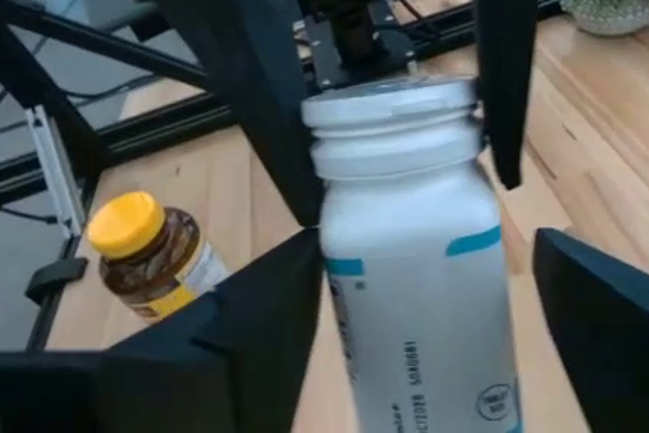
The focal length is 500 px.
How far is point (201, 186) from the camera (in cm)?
55.2
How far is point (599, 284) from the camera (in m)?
0.079
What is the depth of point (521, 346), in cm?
34.0
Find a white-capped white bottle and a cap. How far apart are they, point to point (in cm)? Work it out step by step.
White-capped white bottle: pixel (410, 220), depth ≈ 9.1 cm
Cap: pixel (125, 224), depth ≈ 32.2 cm
Offset in the image plane ≈ 17.8 cm
Depth offset = 32.2 − 9.1 = 23.1 cm
Total distance = √(offset in the image plane² + depth offset²) = √(17.8² + 23.1²) = 29.2 cm
